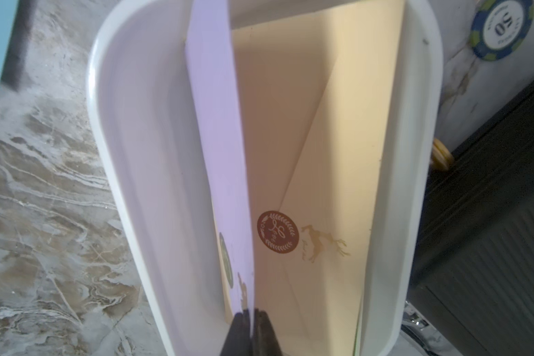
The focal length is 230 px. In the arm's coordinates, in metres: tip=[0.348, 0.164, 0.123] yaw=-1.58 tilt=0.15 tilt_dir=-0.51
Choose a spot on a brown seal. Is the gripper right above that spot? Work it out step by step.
Brown seal: at (275, 226)
Where the gripper would land: (244, 212)
Offset right in the picture ≈ 0.018 m
Offset up in the picture ≈ 0.014 m, after correcting for the viewing angle (in raw pixels, the point is below the landing spot)
Picture right, in the arm's axes = (cos(yaw), sin(yaw)) = (cos(-1.58), sin(-1.58)) = (-0.009, -1.000)
Picture up, in the arm's axes = (-sin(yaw), cos(yaw)) = (1.000, -0.009)
Move = offset right · picture right + offset up · picture up = 0.018 · (-0.009, -1.000) + 0.014 · (1.000, -0.009) = (0.014, -0.018) m
Target = tip + move = (0.348, 0.164) + (0.014, -0.018) = (0.362, 0.146) m
Distance to move = √(0.014² + (-0.018)²) = 0.023 m
Lined up (within 0.02 m)? 0.023 ≥ 0.02, so no
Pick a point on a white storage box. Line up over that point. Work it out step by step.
White storage box: at (141, 35)
Where the gripper would land: (244, 212)
Offset right in the picture ≈ -0.048 m
Offset up in the picture ≈ 0.108 m
Picture right, in the arm's axes = (cos(yaw), sin(yaw)) = (cos(-1.58), sin(-1.58)) = (-0.009, -1.000)
Picture up, in the arm's axes = (-sin(yaw), cos(yaw)) = (1.000, -0.009)
Move = offset right · picture right + offset up · picture up = -0.048 · (-0.009, -1.000) + 0.108 · (1.000, -0.009) = (0.108, 0.047) m
Target = tip + move = (0.348, 0.164) + (0.108, 0.047) = (0.456, 0.211) m
Distance to move = √(0.108² + 0.047²) = 0.118 m
Lined up to begin with (within 0.02 m)? 0.118 ≥ 0.02, so no
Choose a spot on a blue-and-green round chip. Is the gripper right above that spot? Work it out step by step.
Blue-and-green round chip: at (504, 15)
Where the gripper would land: (244, 212)
Offset right in the picture ≈ 0.176 m
Offset up in the picture ≈ 0.134 m
Picture right, in the arm's axes = (cos(yaw), sin(yaw)) = (cos(-1.58), sin(-1.58)) = (-0.009, -1.000)
Picture up, in the arm's axes = (-sin(yaw), cos(yaw)) = (1.000, -0.009)
Move = offset right · picture right + offset up · picture up = 0.176 · (-0.009, -1.000) + 0.134 · (1.000, -0.009) = (0.132, -0.177) m
Target = tip + move = (0.348, 0.164) + (0.132, -0.177) = (0.480, -0.013) m
Distance to move = √(0.132² + (-0.177)²) = 0.221 m
Lined up (within 0.02 m)? 0.221 ≥ 0.02, so no
